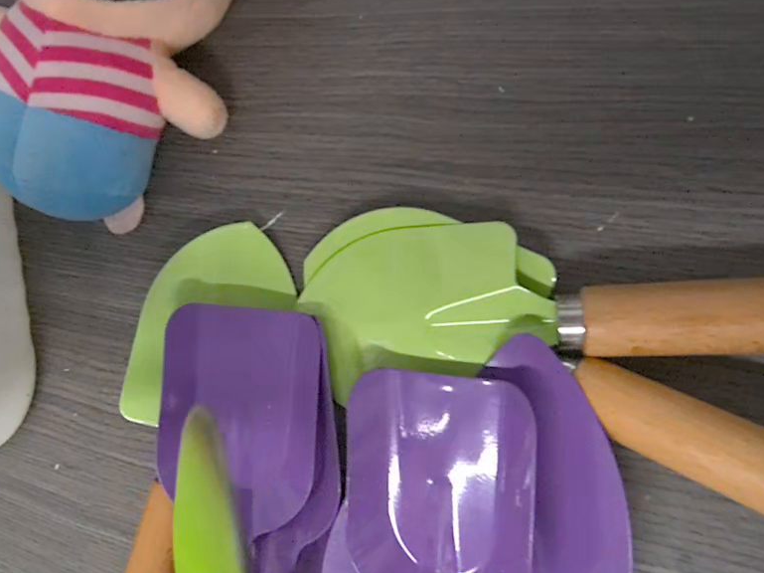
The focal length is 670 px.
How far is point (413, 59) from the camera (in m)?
0.28
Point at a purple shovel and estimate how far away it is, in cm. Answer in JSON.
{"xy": [437, 527], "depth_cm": 24.4}
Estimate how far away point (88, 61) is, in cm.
27.5
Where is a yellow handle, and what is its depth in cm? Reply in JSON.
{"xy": [755, 315], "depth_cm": 20.6}
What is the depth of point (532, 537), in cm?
22.6
